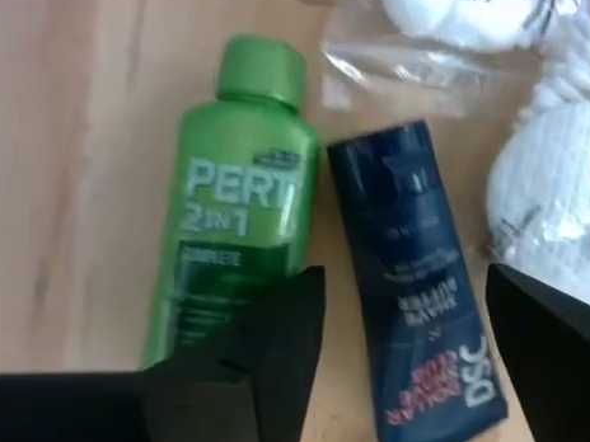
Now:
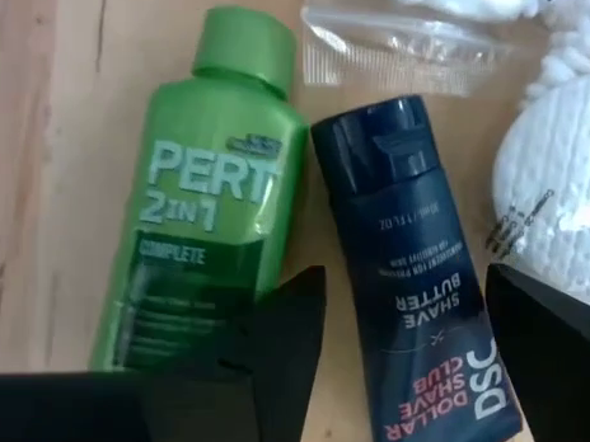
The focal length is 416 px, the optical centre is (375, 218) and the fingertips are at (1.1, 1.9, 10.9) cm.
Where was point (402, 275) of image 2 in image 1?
[405, 278]
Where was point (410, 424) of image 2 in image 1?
[409, 411]
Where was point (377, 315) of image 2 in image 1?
[380, 313]
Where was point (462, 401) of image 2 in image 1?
[455, 391]
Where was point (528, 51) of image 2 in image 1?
[521, 77]
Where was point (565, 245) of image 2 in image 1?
[549, 254]
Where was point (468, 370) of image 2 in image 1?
[461, 363]
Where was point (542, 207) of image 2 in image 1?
[530, 221]
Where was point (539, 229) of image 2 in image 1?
[527, 239]
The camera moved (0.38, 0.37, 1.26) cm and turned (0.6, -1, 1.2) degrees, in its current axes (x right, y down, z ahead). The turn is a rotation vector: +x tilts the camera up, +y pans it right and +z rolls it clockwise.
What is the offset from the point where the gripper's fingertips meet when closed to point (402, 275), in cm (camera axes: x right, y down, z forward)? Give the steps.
Match in image 1: (405, 278)
Lens distortion: small
With the camera's turn undone = (405, 278) rotated by (-0.6, 1, -1.2) degrees = (414, 282)
Shift in x = 414 − 402 = 12 px
Pixels from centre = 414 − 375 = 39 px
Depth = (focal length × move right − pixels from centre × move ahead) / shift = (416 × 0.38 − 39 × 1.26) / 12 = (158.08 − 49.14) / 12 = 108.94 / 12 = 9.1 cm
Right of the camera = (x − centre x) × depth / focal length = (402 − 375) × 9.1 / 416 = 0.6 cm
Down from the camera = (y − centre y) × depth / focal length = (275 − 218) × 9.1 / 416 = 1.2 cm
From the fingertips = (right, down, depth) − fingertips = (0.6, 1.2, 9.1) − (1.1, 1.9, 10.9) = (-0.5, -0.7, -1.8) cm
Between the fingers? maybe
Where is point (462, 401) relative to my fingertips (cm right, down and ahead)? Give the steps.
Match in image 1: (455, 391)
Lens distortion: small
With the camera's turn undone = (455, 391) rotated by (-0.6, 1, -1.2) degrees = (467, 395)
Shift in y = 395 − 401 = -6 px, too small to triangulate
Depth ≈ 10.7 cm
Right of the camera = (x − centre x) × depth / focal length = (462 − 375) × 10.7 / 416 = 2.2 cm
Down from the camera = (y − centre y) × depth / focal length = (401 − 218) × 10.7 / 416 = 4.7 cm
From the fingertips = (right, down, depth) − fingertips = (2.2, 4.7, 10.7) − (1.1, 1.9, 10.9) = (1.1, 2.8, -0.2) cm
Between the fingers? no
